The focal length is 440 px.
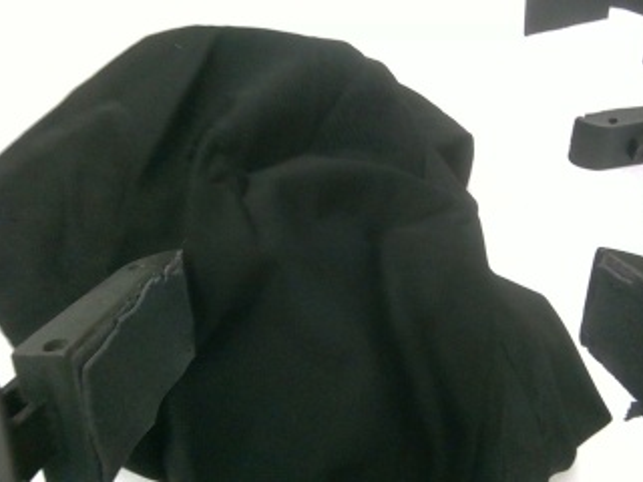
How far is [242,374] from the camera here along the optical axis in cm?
9.8

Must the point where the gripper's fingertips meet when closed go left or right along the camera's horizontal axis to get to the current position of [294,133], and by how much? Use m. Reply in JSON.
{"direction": "left", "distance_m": 0.023}

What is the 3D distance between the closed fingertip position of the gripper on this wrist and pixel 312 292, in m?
0.02

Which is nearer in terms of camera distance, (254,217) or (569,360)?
(254,217)

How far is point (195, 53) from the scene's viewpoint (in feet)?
0.37

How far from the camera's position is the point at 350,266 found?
0.11 m

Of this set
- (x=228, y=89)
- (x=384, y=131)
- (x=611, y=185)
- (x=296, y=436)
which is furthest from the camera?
(x=611, y=185)

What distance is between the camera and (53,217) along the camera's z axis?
0.333 feet

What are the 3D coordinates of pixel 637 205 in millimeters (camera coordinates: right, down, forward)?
(174, -19, 229)

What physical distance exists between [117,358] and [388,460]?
0.201ft

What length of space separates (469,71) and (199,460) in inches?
11.35

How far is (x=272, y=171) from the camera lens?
11.3 centimetres

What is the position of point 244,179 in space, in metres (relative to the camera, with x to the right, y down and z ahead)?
(-0.019, -0.015, 0.110)

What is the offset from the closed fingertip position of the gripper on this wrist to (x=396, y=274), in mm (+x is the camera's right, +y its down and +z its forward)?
(4, 1, 1)

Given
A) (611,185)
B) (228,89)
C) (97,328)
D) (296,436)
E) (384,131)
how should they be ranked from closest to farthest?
(97,328) < (296,436) < (228,89) < (384,131) < (611,185)

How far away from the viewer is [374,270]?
114 millimetres

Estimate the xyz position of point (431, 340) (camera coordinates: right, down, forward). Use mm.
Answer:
(27, 24, 105)

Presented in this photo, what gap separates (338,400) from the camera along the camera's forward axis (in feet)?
0.31

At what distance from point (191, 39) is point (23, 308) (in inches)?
3.09

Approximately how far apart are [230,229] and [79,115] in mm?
46

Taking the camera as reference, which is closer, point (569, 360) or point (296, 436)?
point (296, 436)

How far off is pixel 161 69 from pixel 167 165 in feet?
0.08

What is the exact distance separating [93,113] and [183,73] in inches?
0.91

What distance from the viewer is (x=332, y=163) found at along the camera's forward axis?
12.0cm

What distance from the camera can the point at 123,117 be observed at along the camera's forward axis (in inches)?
4.13

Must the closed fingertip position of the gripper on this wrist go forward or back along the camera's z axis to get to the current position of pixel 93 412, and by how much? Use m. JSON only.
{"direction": "back", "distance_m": 0.052}

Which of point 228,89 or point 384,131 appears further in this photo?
point 384,131
